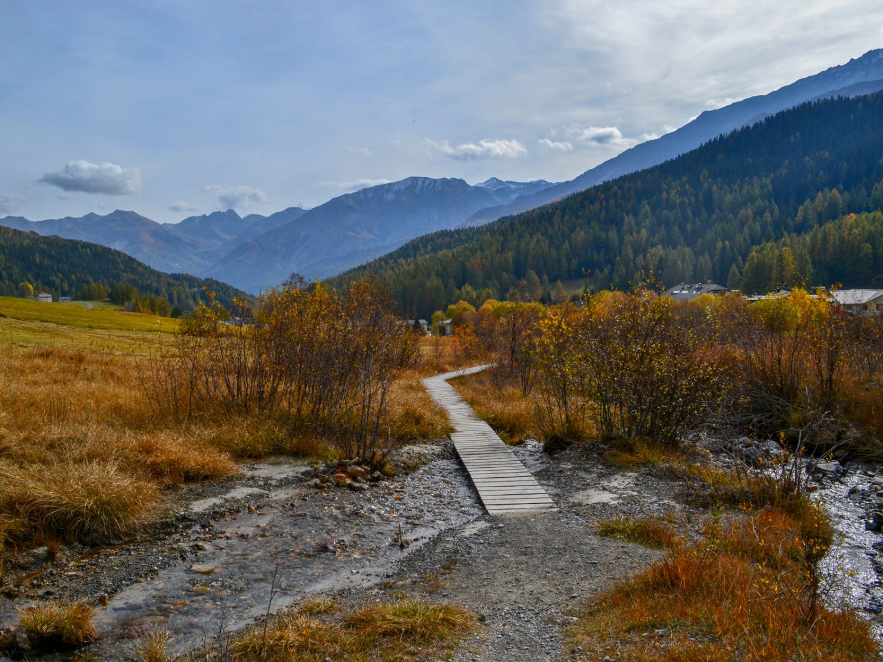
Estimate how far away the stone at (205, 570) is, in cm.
599.0
